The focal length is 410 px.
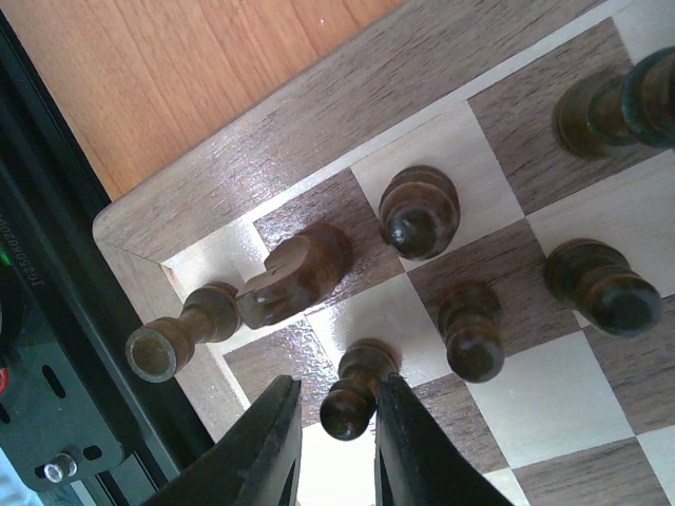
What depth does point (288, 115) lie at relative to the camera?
0.102m

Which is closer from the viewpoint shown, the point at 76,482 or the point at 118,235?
the point at 118,235

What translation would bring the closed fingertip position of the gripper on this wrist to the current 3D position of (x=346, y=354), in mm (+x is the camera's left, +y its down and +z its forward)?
(-1, -6, 15)

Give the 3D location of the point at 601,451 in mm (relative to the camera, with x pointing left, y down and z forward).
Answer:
(-65, 49, 101)

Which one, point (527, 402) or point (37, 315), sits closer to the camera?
point (527, 402)

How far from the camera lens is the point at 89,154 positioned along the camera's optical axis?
0.148m

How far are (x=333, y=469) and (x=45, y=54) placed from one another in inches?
6.68

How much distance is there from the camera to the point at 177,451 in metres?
0.182

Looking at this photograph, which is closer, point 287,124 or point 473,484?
point 473,484

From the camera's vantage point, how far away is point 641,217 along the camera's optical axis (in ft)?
0.289

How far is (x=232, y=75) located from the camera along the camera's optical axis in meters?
0.129

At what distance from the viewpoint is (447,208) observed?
6.2 centimetres

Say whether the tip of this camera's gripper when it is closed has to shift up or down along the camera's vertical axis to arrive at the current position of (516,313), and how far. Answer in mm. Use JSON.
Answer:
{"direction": "up", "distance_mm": 19}

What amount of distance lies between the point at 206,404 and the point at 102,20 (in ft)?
0.426

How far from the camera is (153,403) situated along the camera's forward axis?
0.181 m

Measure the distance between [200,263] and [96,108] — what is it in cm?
7.5

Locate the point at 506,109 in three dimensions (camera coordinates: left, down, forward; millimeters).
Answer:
(-37, -31, 90)

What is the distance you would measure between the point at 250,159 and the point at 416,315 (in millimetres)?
59

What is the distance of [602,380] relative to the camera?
0.097m

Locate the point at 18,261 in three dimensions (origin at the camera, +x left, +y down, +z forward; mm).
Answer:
(130, 4, 166)

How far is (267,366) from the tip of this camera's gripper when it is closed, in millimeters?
33

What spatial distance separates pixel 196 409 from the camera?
131mm

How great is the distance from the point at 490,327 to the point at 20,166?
0.648 ft

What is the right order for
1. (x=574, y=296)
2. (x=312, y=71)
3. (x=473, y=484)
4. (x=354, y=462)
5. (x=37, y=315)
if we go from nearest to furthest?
(x=473, y=484)
(x=574, y=296)
(x=312, y=71)
(x=354, y=462)
(x=37, y=315)

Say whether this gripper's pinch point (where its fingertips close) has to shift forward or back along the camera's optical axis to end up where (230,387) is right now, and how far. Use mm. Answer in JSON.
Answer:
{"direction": "forward", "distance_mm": 30}

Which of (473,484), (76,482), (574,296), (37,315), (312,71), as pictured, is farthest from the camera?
(76,482)
